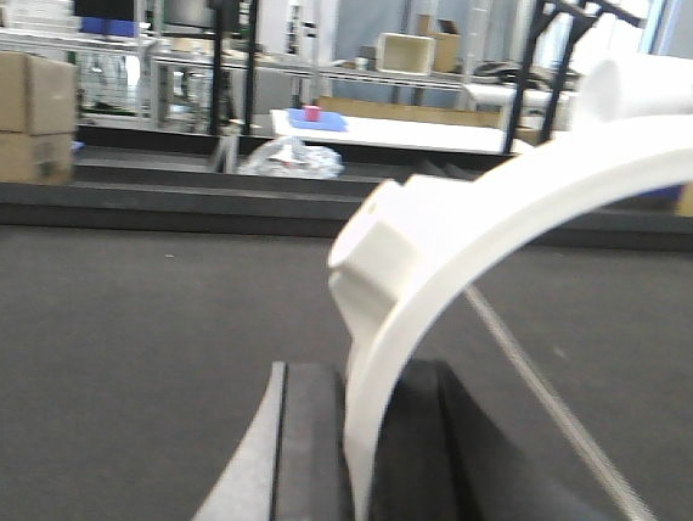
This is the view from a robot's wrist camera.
between the surface at column 140, row 423 and the surface at column 642, row 391 which is further from camera I'd go with the surface at column 642, row 391.
Find the distance between the surface at column 21, row 379 and the camera. Answer in inches. Maybe 26.7 in.
Pick the nearer of the surface at column 674, row 331 and the surface at column 26, row 368. The surface at column 26, row 368 is closest.
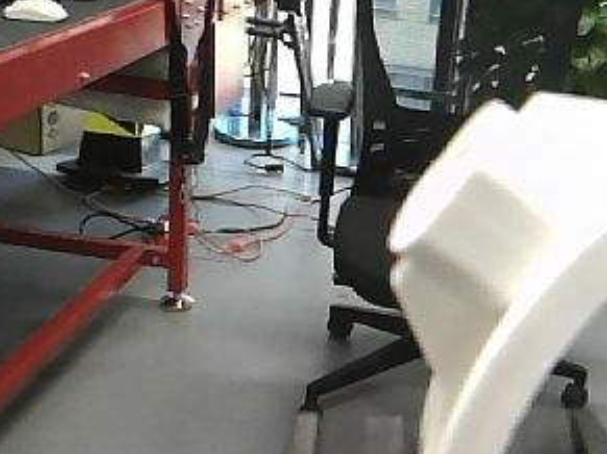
between the surface at column 397, row 134 and the surface at column 357, row 286 which is further from camera I'd go with the surface at column 397, row 134.
Find the distance between the surface at column 593, row 328 and the camera. Answer in inches. Maybe 100.6 in.
Pick the nearer of the surface at column 147, row 40 and the surface at column 215, row 30. The surface at column 147, row 40 is closest.
